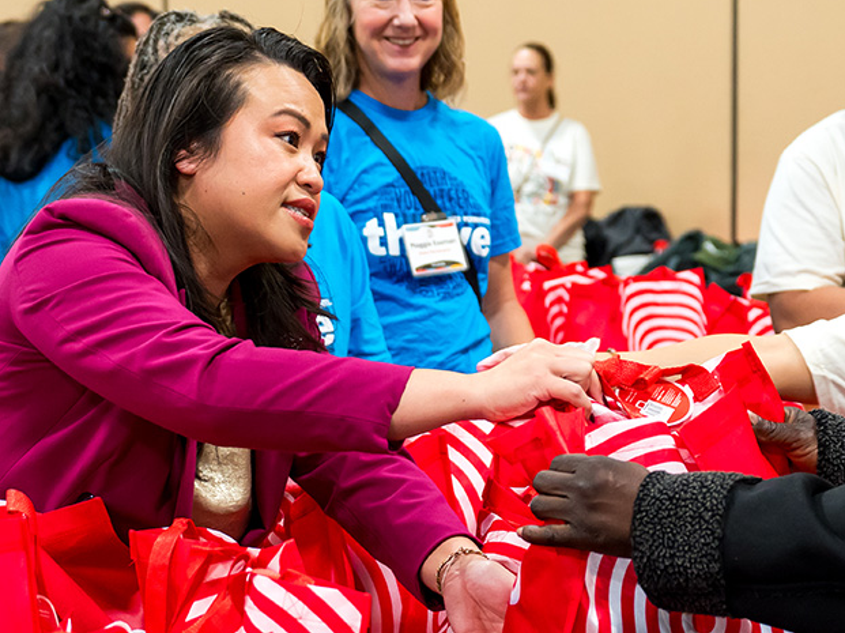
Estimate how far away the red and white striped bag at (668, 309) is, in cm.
321.3
